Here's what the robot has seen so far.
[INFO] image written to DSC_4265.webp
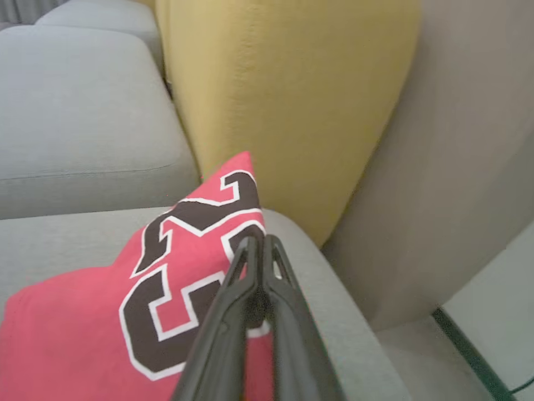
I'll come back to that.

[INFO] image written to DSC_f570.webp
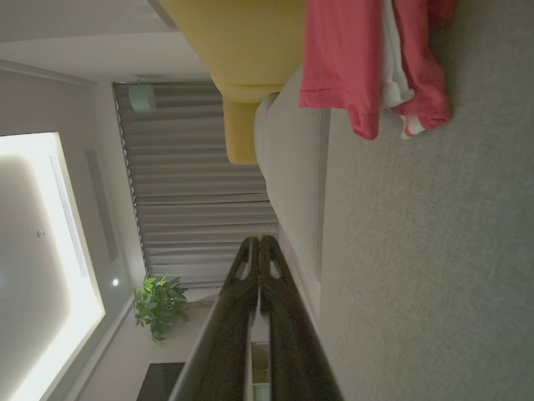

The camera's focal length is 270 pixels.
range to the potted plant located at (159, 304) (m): 3.194
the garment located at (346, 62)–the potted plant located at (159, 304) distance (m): 3.563
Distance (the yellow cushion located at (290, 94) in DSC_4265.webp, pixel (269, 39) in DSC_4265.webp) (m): 0.071
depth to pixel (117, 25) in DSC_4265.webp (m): 1.400
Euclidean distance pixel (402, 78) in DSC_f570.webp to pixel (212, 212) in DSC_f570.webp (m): 3.858
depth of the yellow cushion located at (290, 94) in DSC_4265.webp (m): 0.387
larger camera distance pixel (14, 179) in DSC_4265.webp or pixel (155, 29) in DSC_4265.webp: pixel (155, 29) in DSC_4265.webp
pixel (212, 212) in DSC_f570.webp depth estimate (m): 3.914
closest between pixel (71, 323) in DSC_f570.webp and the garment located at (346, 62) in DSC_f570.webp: garment located at (346, 62) in DSC_f570.webp
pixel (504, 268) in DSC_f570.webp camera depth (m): 0.120
